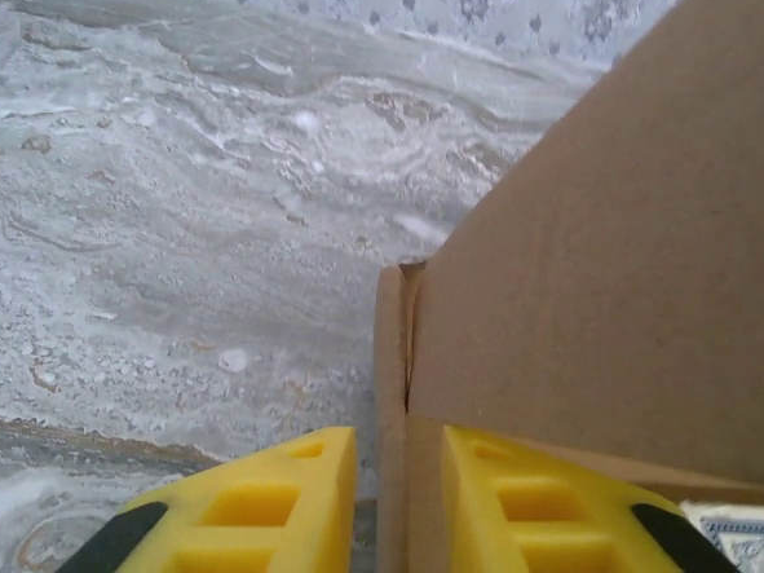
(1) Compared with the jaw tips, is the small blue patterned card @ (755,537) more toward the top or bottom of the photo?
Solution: The small blue patterned card @ (755,537) is closer to the bottom edge than the jaw tips.
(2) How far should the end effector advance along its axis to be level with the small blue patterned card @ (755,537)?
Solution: Around 3.5cm forward.
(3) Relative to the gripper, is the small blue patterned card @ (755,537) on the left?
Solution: no
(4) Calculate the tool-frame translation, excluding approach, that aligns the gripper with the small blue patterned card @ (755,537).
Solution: It's 11.0cm right and 7.0cm down in the gripper's frame.
